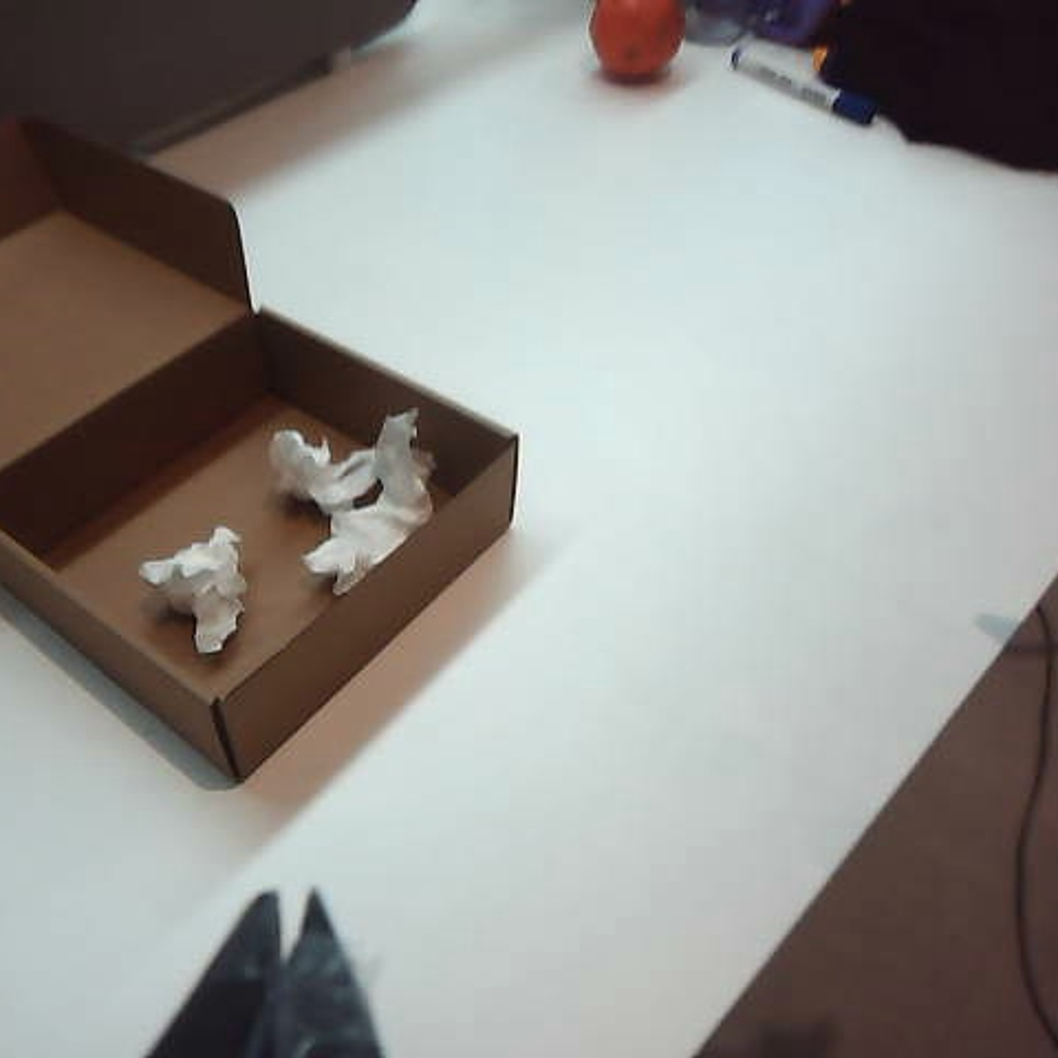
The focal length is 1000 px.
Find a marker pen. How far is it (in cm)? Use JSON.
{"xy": [803, 82], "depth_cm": 84.9}
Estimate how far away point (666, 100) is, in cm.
85.2
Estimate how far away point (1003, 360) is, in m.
0.60
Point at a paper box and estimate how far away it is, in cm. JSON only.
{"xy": [325, 684], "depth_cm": 45.2}
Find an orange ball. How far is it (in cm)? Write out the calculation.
Pixel: (633, 38)
Edges: (591, 42), (679, 42)
Size in pixels = 679 - 591 = 88 px
True size ~ 7.3 cm
Distance = focal length * true size / size in pixels = 1000 * 7.3 / 88 = 83.0 cm
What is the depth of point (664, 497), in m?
0.54
